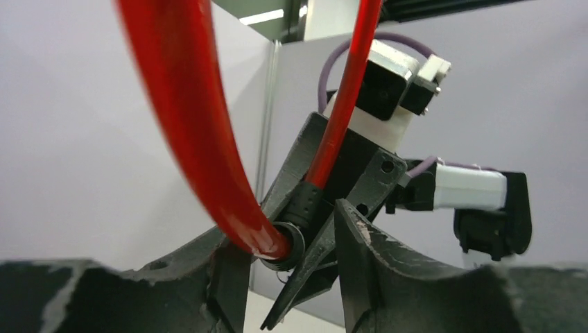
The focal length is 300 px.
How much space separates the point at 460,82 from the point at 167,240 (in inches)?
35.98

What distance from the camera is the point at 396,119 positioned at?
20.9cm

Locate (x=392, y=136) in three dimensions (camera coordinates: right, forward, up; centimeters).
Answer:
(6.5, 20.7, 2.2)

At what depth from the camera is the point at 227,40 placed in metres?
0.983

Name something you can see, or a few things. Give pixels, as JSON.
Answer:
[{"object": "black barrel", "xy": [299, 244]}]

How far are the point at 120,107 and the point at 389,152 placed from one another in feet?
2.410

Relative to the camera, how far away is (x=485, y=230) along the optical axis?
462 millimetres

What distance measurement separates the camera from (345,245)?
112 millimetres

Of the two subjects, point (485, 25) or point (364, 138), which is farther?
point (485, 25)

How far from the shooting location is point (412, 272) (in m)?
0.063

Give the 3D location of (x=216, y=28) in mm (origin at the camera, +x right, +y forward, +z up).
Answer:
(-260, 943, 439)

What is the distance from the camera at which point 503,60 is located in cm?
73.6

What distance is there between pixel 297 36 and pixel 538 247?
4.472ft

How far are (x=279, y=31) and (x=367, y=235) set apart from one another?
1664 mm

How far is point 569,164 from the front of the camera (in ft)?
2.170

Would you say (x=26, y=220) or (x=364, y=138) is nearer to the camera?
(x=364, y=138)

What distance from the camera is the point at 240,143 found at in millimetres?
1069

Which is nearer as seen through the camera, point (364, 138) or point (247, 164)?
point (364, 138)
